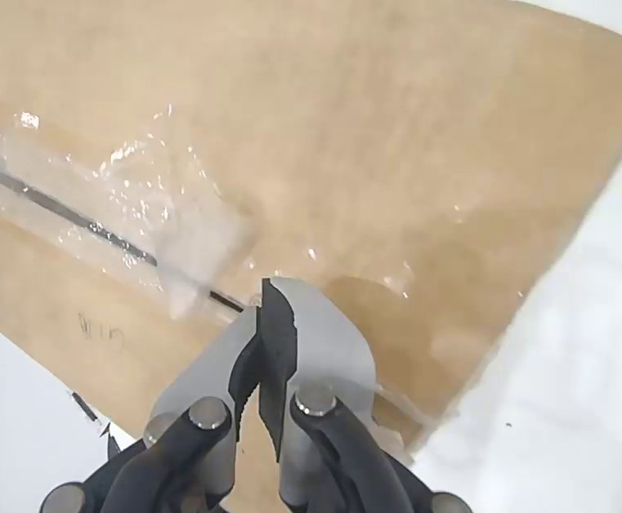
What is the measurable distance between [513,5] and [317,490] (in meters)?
0.13

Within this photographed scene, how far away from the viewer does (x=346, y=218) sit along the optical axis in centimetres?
13.7

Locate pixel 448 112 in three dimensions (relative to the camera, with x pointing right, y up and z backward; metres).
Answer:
(0.038, 0.041, -0.122)

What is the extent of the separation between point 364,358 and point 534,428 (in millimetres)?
257

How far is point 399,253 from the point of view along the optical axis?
0.13 m

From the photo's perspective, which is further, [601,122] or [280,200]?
[280,200]

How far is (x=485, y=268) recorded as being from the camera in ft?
0.40

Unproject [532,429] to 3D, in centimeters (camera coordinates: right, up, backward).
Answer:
(16.0, -12.6, -28.2)

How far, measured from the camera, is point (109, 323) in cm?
19.5

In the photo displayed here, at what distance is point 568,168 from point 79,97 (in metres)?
0.19

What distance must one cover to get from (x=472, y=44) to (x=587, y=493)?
0.32m

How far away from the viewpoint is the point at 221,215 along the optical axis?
0.510 feet

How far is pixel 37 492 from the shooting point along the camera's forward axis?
5.445 feet

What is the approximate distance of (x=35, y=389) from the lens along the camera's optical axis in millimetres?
1495

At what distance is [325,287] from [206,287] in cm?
5.4

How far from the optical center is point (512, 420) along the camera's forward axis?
0.29 meters

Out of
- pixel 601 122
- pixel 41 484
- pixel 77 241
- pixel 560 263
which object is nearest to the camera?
pixel 601 122

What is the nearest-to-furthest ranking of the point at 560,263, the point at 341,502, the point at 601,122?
the point at 341,502, the point at 601,122, the point at 560,263

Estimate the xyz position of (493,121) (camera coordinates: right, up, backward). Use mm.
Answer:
(50, 37, -118)

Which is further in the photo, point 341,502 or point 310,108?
point 310,108

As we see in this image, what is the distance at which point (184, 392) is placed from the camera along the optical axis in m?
0.09

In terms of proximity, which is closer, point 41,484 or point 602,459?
point 602,459

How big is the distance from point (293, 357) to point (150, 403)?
0.458 feet
